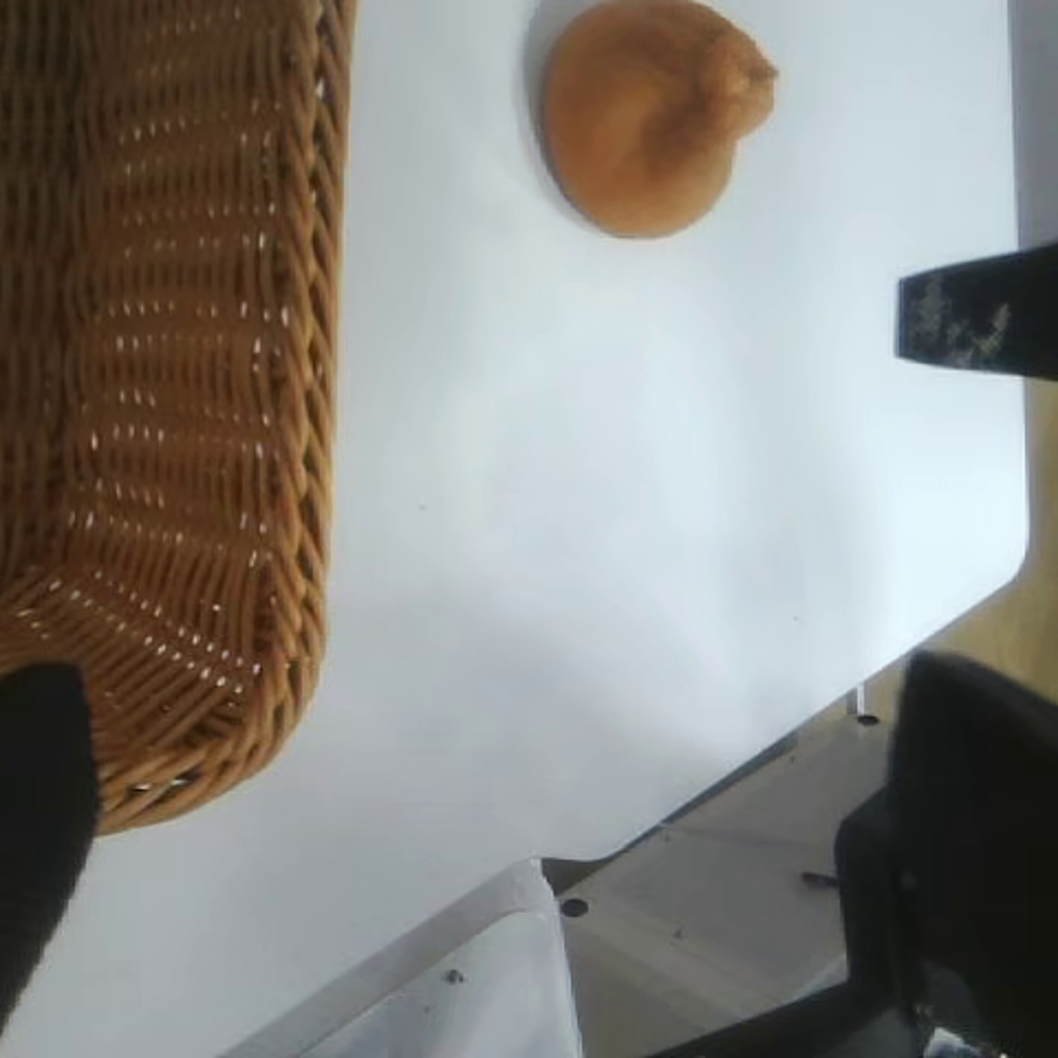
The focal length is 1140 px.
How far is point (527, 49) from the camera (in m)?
0.415
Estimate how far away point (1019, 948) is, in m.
0.101
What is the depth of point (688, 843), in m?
1.618
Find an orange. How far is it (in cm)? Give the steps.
Location: (649, 113)
Opposite edges: (530, 120), (768, 120)
Span in the image = 768 - 530 = 238 px
True span ~ 8.7 cm
Depth = focal length * true span / span in the image = 1140 * 8.7 / 238 = 41.7 cm
